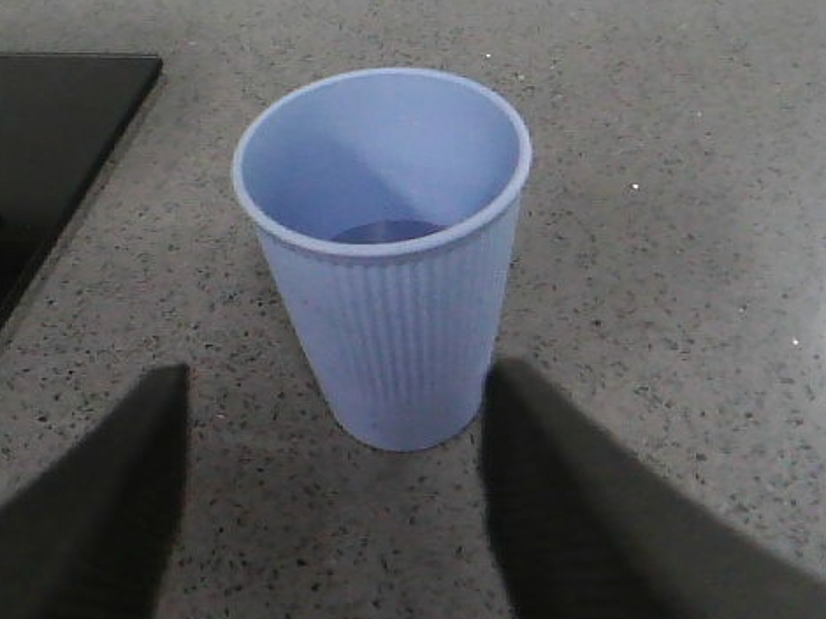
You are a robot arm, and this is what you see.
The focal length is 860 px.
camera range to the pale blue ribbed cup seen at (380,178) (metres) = 0.29
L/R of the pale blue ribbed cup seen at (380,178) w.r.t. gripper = right
